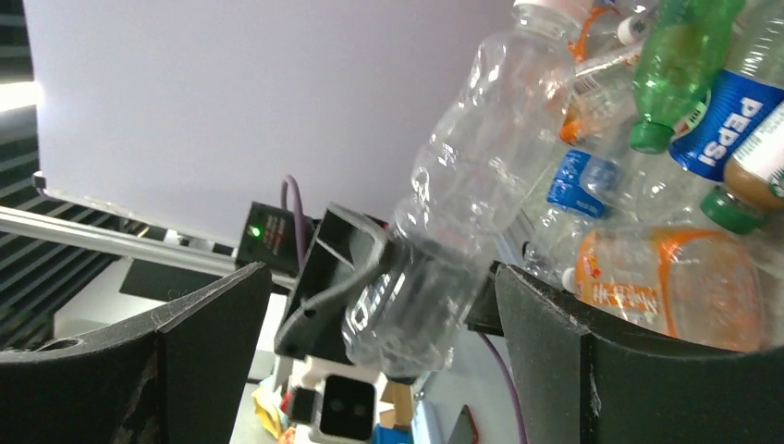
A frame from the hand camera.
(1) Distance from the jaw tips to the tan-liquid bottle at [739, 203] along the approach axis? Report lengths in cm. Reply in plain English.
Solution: Along the gripper's pointing direction, the tan-liquid bottle at [739, 203] lies ahead of the fingertips by 12.0 cm.
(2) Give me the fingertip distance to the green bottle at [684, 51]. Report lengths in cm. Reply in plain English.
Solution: The distance separating the green bottle at [684, 51] from the fingertips is 33.3 cm.
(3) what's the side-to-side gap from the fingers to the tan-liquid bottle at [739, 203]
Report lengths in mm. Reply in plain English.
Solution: The off-center distance of the tan-liquid bottle at [739, 203] from the gripper centerline is 259 mm right.
